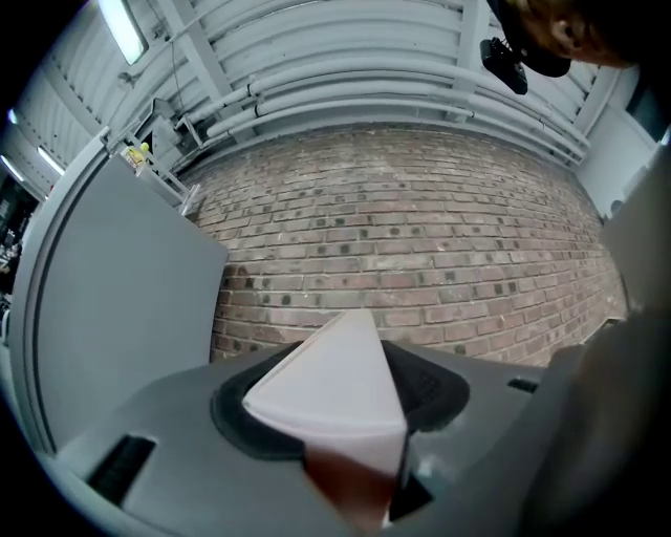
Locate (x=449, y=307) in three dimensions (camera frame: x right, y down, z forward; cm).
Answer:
(34.6, 13.0, 42.3)

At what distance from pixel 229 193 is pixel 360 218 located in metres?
0.795

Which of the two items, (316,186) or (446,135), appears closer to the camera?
(316,186)

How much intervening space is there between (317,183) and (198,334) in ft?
2.471

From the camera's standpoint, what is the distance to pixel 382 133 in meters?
0.804

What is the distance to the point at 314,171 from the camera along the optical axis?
725 millimetres

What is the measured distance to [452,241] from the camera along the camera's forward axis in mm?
497

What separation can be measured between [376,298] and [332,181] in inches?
21.46

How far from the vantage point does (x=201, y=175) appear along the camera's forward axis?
986 mm

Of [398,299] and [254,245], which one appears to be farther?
[254,245]

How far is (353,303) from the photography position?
0.473 m

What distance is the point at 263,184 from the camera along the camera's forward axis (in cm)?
75.1

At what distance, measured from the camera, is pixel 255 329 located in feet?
1.575

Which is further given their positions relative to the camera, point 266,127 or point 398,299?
point 266,127

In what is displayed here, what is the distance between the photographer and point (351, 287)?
1.611 ft

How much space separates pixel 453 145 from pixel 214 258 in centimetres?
137.6

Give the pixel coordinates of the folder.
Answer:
(339, 380)

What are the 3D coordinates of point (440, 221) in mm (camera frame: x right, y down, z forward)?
(394, -168, 531)
